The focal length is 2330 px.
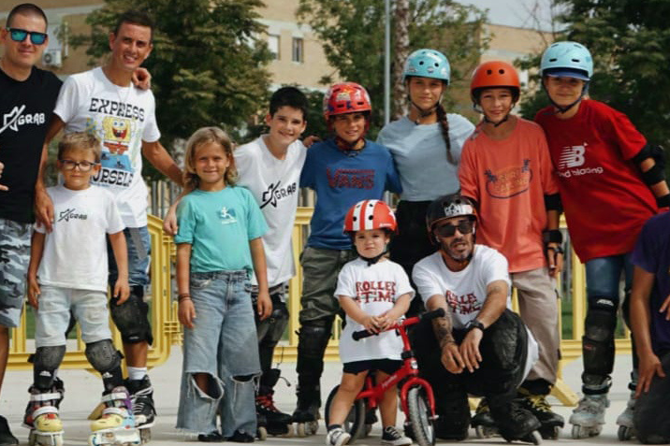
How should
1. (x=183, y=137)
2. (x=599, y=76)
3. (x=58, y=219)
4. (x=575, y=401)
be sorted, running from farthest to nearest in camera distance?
(x=183, y=137)
(x=599, y=76)
(x=575, y=401)
(x=58, y=219)

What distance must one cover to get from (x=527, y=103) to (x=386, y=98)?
1497cm

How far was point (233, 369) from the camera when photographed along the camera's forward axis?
1281cm

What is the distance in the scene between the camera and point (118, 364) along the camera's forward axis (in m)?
12.4

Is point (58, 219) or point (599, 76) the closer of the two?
point (58, 219)

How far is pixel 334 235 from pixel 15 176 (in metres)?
1.99

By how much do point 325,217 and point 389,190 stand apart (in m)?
0.70

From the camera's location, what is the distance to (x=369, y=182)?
13.1 m

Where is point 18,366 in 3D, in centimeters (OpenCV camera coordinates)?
(-209, 95, 1541)

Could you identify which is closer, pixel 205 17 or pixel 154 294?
pixel 154 294

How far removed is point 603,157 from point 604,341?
3.41ft

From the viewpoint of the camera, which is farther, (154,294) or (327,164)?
(154,294)

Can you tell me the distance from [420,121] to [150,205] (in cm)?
2646

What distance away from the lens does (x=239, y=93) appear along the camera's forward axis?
56.0 m

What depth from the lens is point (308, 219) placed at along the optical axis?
17.1 meters

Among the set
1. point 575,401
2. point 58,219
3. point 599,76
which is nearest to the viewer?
point 58,219

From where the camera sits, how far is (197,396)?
12.7m

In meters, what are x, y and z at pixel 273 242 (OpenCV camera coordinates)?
(-0.35, 0.11, 13.41)

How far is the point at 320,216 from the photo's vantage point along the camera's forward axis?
1324 centimetres

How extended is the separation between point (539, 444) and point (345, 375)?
110 cm

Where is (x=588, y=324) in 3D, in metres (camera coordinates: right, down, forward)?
(1.42, 0.57, 13.10)

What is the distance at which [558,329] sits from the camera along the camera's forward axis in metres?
13.5

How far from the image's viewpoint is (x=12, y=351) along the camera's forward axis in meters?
15.6
